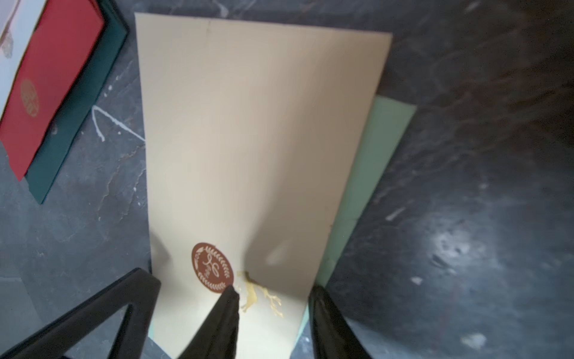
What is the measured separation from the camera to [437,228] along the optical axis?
0.068 metres

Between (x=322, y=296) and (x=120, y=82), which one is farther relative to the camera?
(x=120, y=82)

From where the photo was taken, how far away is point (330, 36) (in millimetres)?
68

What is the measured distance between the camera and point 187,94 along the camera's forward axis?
0.316ft

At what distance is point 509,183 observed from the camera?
5.9 centimetres

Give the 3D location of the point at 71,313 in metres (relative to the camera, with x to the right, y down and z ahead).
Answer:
(-0.098, 0.060, 0.096)

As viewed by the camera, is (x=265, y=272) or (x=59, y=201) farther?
(x=59, y=201)

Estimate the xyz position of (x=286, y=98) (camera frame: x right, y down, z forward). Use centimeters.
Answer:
(0.4, -2.9, 7.8)

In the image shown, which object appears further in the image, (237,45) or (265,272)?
(265,272)

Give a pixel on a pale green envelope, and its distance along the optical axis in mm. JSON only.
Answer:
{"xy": [372, 161], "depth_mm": 72}

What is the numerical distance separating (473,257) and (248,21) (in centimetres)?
11.1

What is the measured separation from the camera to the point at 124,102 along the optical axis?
0.118m

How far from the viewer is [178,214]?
12.0 cm

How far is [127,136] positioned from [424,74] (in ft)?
0.493

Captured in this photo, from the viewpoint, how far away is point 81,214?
0.174 metres

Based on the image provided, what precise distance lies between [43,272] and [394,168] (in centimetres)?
40.4

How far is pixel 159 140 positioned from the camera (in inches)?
4.42

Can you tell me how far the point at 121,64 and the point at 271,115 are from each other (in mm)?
96
